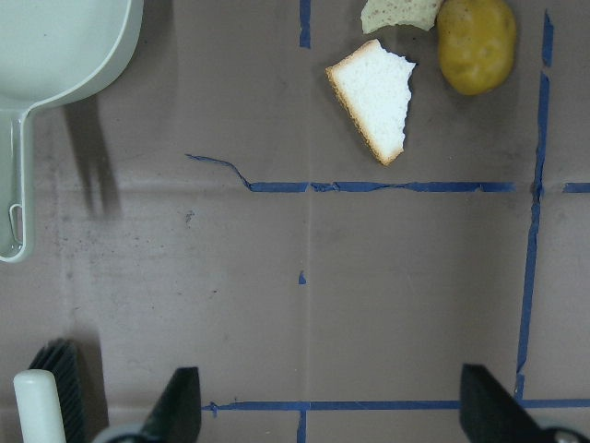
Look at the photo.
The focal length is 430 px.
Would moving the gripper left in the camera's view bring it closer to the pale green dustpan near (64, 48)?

Yes.

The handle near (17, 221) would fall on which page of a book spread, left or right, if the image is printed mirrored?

Right.

